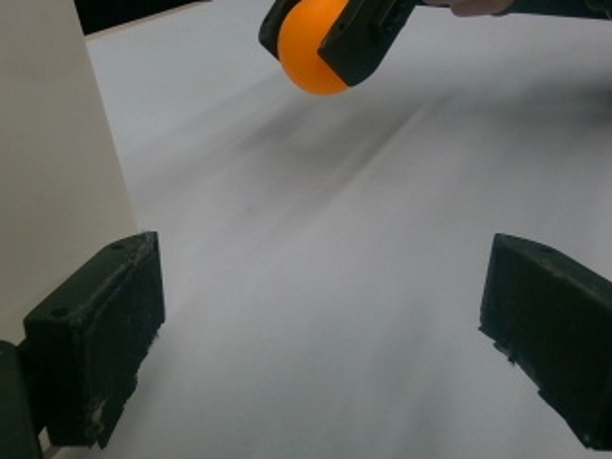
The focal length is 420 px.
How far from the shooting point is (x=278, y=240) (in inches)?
7.76

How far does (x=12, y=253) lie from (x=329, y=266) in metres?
0.13

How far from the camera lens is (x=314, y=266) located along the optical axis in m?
0.18

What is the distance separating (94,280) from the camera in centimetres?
6.9

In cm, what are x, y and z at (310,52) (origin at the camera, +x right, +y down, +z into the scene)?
(0.2, -7.0, 16.5)

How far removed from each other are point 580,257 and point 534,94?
0.18 metres

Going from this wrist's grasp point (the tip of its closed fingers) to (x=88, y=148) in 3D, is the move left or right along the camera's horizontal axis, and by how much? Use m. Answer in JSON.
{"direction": "left", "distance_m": 0.054}

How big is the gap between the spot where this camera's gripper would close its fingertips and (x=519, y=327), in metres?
0.05

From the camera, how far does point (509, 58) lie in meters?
0.38

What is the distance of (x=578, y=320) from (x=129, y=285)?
2.97 inches

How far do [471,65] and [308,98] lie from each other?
155 mm

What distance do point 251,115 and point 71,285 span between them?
24.7cm

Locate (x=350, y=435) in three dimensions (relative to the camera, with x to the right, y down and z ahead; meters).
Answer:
(0.014, 0.064, 0.129)

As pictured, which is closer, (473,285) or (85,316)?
(85,316)

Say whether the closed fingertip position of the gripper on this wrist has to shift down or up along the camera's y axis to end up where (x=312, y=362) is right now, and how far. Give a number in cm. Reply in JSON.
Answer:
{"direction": "down", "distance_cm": 4.0}

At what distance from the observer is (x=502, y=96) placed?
1.045ft

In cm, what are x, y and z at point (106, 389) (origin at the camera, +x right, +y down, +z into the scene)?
(-3.1, 2.5, 6.3)

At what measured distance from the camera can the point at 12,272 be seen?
7.9 cm

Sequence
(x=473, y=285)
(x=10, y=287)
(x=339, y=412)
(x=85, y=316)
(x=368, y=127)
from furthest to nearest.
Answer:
(x=368, y=127)
(x=473, y=285)
(x=339, y=412)
(x=10, y=287)
(x=85, y=316)

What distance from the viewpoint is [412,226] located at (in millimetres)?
205

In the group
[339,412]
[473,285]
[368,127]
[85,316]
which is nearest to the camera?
[85,316]

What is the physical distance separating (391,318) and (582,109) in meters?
0.24

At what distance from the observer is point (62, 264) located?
0.301ft

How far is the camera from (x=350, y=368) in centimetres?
14.6

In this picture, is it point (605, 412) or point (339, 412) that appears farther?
point (339, 412)

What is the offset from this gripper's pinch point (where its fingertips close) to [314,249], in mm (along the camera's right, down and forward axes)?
(-1, 2, 78)
